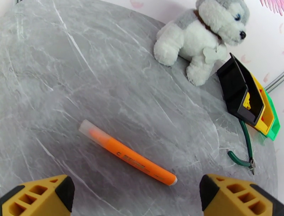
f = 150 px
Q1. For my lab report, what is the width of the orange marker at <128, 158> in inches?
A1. 0.6

